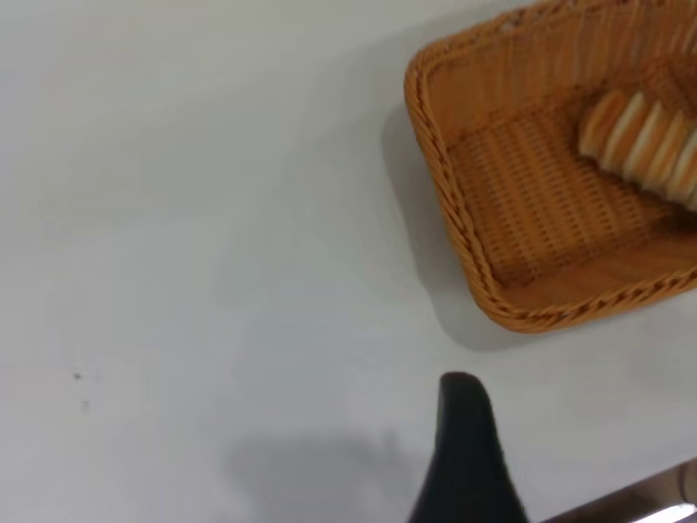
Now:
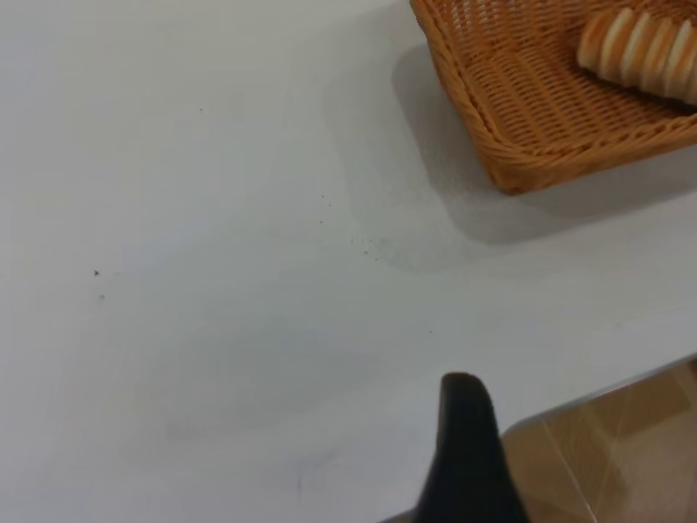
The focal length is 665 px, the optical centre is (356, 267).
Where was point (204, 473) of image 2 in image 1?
out of view
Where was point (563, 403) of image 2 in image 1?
out of view
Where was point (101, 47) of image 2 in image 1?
[43, 82]
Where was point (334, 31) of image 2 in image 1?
[320, 73]
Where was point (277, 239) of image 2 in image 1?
[255, 356]
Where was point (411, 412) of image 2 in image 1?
out of view
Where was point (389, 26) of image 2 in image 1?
[382, 70]
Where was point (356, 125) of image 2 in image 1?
[343, 209]
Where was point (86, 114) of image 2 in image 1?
[32, 181]
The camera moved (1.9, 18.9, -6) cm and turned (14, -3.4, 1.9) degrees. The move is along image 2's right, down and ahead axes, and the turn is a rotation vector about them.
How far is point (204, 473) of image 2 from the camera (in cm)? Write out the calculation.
Same point in image 1: out of view, so can't triangulate
Depth by eye ≈ 39.7 cm
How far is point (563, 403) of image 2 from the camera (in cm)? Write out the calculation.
Same point in image 1: out of view, so can't triangulate
Depth by eye ≈ 42.0 cm
